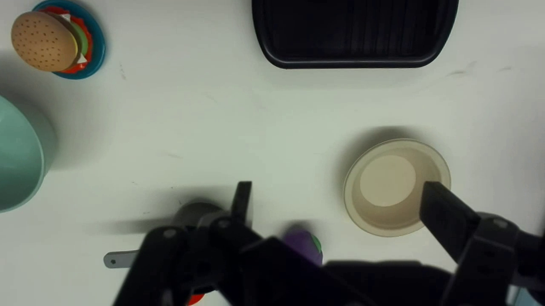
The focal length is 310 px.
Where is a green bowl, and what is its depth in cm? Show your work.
Position in the image: (35, 130)
Opposite edges: (28, 105), (28, 200)
Apparent size = 200 - 105 = 95 px
True size ~ 12.0 cm
Depth = focal length * true size / apparent size = 310 * 12.0 / 95 = 39.2 cm
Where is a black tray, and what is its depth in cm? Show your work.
Position in the image: (316, 33)
Opposite edges: (256, 34), (448, 34)
Apparent size = 448 - 256 = 192 px
True size ~ 25.1 cm
Depth = focal length * true size / apparent size = 310 * 25.1 / 192 = 40.5 cm
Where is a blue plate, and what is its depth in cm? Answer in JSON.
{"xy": [93, 66], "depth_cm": 41.6}
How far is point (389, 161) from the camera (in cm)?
48.7
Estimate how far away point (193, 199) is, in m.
0.499
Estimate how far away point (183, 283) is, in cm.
10.9
